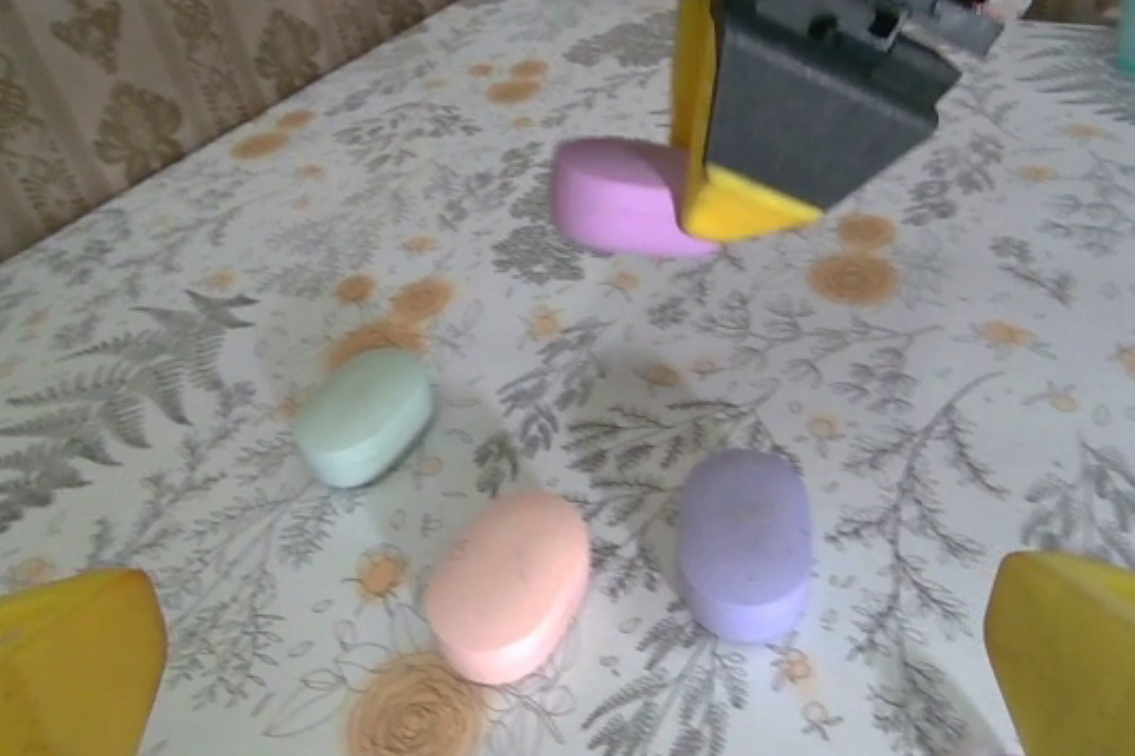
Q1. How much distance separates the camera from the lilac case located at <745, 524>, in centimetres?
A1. It's roughly 24.6 cm from the lens.

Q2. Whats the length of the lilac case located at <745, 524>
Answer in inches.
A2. My estimate is 2.3 in.

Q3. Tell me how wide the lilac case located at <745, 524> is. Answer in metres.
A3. About 0.039 m, judging by the image.

